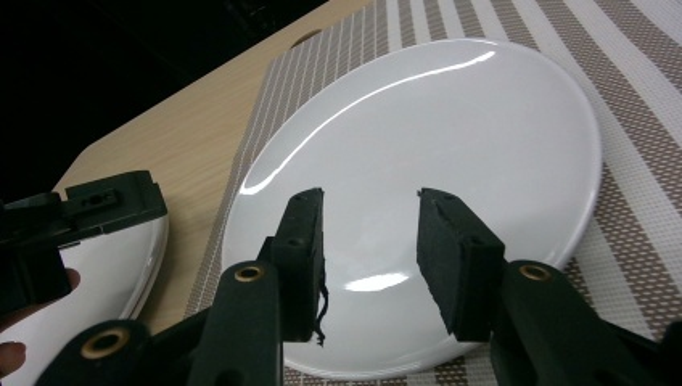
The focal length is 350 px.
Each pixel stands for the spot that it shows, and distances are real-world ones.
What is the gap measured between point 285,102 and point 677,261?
0.943ft

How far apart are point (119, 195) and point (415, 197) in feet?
0.528

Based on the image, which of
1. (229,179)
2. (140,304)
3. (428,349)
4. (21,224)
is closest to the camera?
(428,349)

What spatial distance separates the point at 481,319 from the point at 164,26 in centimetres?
188.5

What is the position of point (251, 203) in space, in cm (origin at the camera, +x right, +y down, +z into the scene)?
(-5.9, 0.7, 23.4)

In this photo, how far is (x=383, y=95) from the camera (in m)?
0.237

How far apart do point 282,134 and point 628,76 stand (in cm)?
20.0

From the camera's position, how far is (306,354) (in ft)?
0.476

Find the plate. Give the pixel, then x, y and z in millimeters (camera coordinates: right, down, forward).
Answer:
(435, 121), at (56, -42, 205)

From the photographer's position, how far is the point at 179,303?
0.236 m

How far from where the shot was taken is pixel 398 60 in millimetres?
230

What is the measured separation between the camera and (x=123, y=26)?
1.460 meters

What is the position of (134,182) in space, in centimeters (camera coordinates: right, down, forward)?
(-11.6, -0.6, 19.6)

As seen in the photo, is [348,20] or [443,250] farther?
[348,20]

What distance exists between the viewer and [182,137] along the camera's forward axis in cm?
42.2

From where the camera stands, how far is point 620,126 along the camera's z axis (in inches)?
5.77

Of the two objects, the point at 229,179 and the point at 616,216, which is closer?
the point at 616,216

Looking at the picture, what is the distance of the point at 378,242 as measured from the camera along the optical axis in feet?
0.579
